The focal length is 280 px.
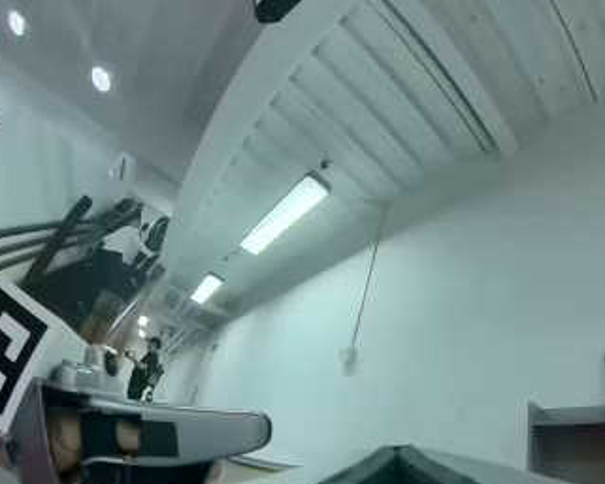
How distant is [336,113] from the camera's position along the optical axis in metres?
1.936

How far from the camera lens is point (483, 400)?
69.9cm

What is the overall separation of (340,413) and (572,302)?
3.856 ft

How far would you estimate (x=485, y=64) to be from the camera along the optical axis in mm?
1283

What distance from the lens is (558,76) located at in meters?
1.084

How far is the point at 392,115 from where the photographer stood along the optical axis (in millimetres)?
1773

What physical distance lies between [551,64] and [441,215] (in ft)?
3.485

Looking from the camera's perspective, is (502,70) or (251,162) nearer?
(502,70)

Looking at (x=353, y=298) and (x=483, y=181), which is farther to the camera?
(x=353, y=298)

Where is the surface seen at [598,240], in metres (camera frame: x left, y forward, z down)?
(-1.001, 0.657, -0.071)

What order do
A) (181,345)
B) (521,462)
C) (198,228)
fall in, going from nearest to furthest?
(521,462), (198,228), (181,345)

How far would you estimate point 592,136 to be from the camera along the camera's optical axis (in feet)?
3.012

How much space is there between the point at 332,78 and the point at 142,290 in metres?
3.349

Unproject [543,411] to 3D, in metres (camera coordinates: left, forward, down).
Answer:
(-0.630, 0.485, 0.442)

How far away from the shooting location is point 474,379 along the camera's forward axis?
30.63 inches

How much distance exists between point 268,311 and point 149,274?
2049mm

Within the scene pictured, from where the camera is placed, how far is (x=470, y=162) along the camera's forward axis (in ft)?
5.432

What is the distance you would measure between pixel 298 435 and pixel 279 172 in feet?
6.535

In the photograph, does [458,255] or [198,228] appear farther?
[198,228]

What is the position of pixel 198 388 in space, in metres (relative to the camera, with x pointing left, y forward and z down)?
(1.764, 4.251, 2.212)

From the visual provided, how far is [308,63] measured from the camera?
1746 mm

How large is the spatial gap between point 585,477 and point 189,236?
409.7cm

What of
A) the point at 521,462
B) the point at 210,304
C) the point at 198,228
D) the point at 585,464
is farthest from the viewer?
the point at 210,304
